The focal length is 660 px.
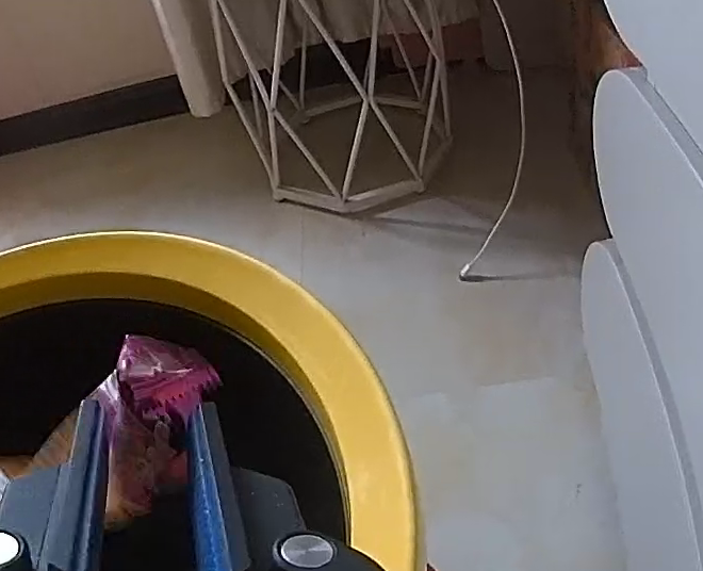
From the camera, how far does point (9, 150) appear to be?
1.405 meters

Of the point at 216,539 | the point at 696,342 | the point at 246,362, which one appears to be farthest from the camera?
the point at 696,342

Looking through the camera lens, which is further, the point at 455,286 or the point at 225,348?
the point at 455,286

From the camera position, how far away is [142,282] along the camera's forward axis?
239mm

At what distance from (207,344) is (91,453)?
14.3cm

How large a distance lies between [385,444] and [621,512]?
1.809 feet

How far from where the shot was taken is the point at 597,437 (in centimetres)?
70.6

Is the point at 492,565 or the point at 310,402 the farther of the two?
the point at 492,565

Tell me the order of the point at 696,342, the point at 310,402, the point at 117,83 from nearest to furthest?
the point at 310,402, the point at 696,342, the point at 117,83

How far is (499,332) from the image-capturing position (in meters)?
0.835

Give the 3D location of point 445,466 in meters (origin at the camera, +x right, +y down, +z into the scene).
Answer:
(0.114, 0.200, 0.720)

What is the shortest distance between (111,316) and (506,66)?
1164 mm

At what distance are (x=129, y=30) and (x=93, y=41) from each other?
8.6 cm

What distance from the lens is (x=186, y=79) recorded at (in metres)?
1.027

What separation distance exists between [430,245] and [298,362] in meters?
0.787

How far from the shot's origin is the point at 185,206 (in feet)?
3.737

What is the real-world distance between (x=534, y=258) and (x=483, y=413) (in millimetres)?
261

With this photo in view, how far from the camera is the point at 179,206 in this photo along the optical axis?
3.745ft

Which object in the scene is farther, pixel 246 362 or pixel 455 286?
pixel 455 286

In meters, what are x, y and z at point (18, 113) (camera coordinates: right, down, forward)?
(-0.756, -0.406, 1.336)

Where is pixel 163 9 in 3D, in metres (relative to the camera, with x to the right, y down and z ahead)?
(-0.279, -0.442, 0.944)

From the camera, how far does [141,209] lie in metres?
1.158

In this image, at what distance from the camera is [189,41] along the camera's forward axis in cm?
98.2
